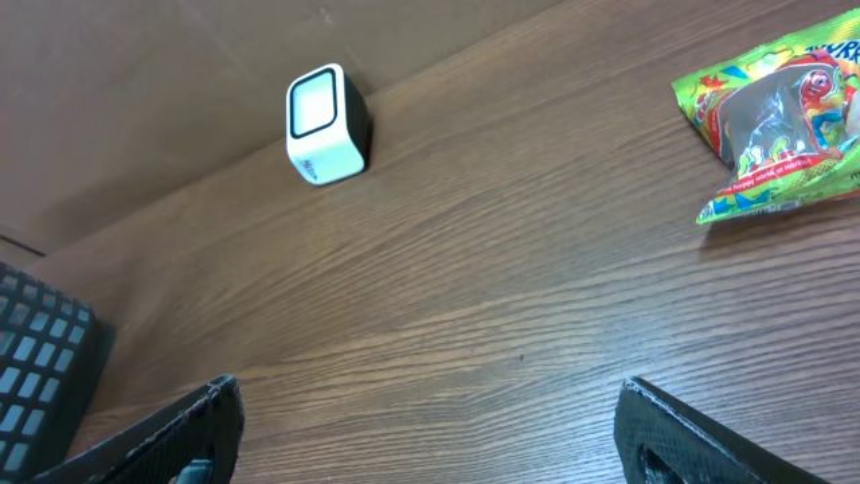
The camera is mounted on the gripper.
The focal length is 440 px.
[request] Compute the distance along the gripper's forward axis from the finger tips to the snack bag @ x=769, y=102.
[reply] Still 221 mm.
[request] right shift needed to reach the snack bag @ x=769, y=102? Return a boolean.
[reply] True
